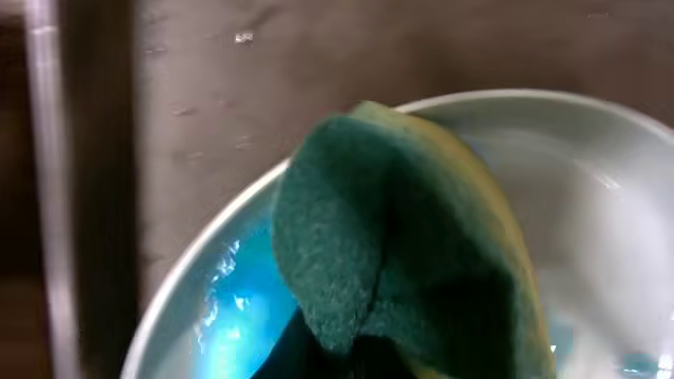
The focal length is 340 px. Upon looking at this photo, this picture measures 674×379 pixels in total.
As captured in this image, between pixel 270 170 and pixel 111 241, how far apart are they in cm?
4.7

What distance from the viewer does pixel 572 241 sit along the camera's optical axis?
10.7cm

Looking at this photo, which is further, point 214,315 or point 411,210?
point 214,315

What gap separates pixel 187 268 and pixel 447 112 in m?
0.08

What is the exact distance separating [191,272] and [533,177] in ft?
0.34

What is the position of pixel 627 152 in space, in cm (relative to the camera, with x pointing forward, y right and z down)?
(9.7, 8.3, -1.1)

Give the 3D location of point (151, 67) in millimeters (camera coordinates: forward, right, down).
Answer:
(84, -46, -30)

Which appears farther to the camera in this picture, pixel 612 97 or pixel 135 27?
pixel 612 97

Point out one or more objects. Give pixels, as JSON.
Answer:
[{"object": "green-yellow sponge", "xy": [410, 232]}]

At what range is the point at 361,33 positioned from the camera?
0.09 meters

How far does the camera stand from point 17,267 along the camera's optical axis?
89mm

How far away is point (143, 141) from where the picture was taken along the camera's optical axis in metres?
0.09

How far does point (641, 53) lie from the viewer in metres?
0.10

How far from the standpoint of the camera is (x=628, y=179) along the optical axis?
0.328 feet

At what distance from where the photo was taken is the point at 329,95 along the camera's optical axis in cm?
9.2

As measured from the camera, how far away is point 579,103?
0.304 feet

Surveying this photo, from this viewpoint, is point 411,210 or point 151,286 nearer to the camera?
point 411,210

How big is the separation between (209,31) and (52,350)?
0.323ft
